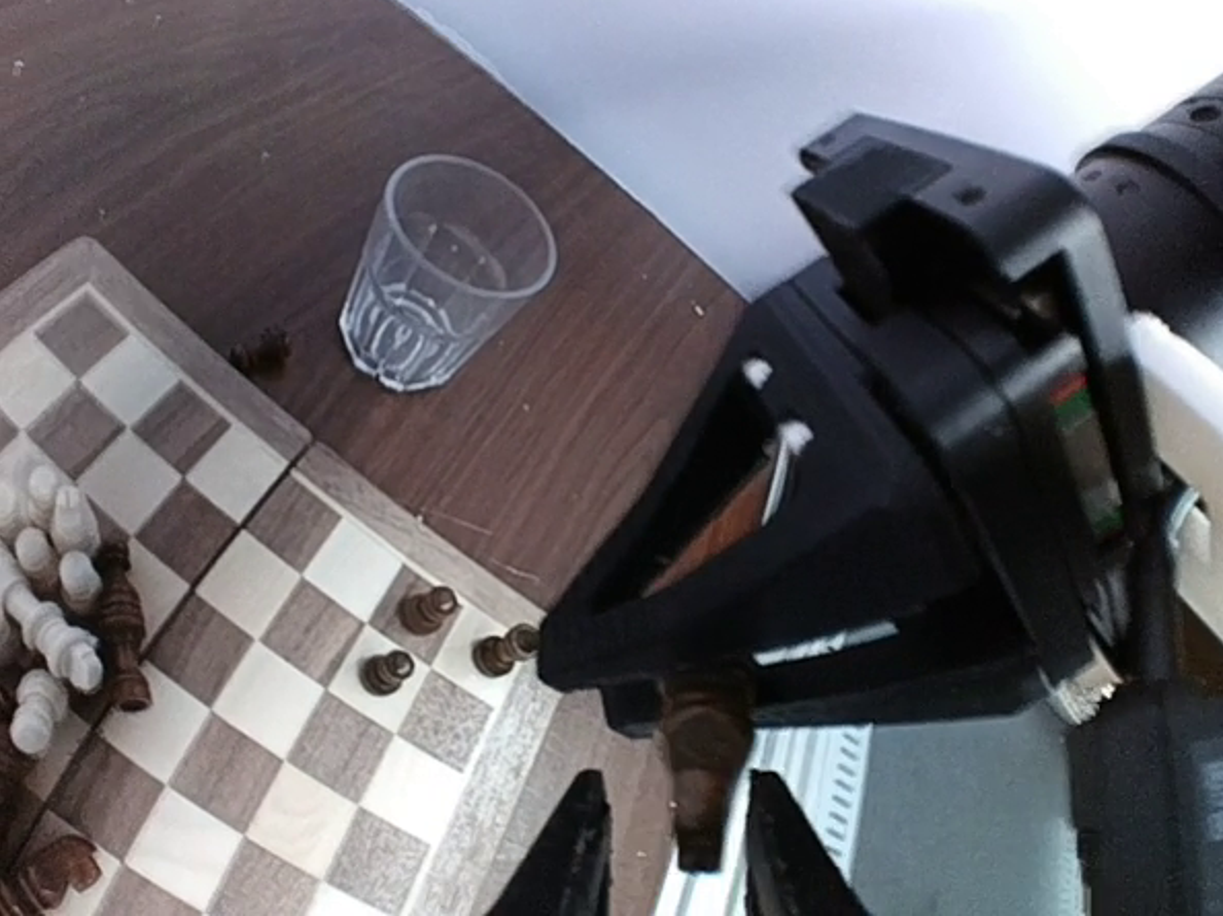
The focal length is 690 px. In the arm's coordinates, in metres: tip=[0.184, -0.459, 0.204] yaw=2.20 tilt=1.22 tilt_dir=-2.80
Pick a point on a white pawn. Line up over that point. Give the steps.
White pawn: pixel (81, 585)
Spot straight below the gripper: (681, 801)
Offset right in the picture ≈ -0.118 m
Offset up in the picture ≈ 0.044 m
Picture right, in the arm's axes = (cos(yaw), sin(yaw)) = (cos(2.20), sin(2.20)) = (-0.589, 0.808)
Picture up, in the arm's axes = (-sin(yaw), cos(yaw)) = (-0.808, -0.589)
Move = offset right × picture right + offset up × picture up = -0.118 × (-0.589, 0.808) + 0.044 × (-0.808, -0.589) = (0.034, -0.121) m
Target = tip + move = (0.184, -0.459) + (0.034, -0.121) = (0.218, -0.580) m
Length of the move = √(0.034² + (-0.121)²) = 0.126 m
Lined up before moving (within 0.02 m)? 0.126 ≥ 0.02, so no
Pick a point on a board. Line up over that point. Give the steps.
Board: pixel (281, 791)
Spot straight below the gripper: (681, 801)
Offset right in the picture ≈ -0.037 m
Offset up in the picture ≈ 0.009 m
Picture right, in the arm's axes = (cos(yaw), sin(yaw)) = (cos(2.20), sin(2.20)) = (-0.589, 0.808)
Picture up, in the arm's axes = (-sin(yaw), cos(yaw)) = (-0.808, -0.589)
Move = offset right × picture right + offset up × picture up = -0.037 × (-0.589, 0.808) + 0.009 × (-0.808, -0.589) = (0.015, -0.035) m
Target = tip + move = (0.184, -0.459) + (0.015, -0.035) = (0.199, -0.494) m
Length of the move = √(0.015² + (-0.035)²) = 0.038 m
Lined up before moving (within 0.02 m)? 0.038 ≥ 0.02, so no
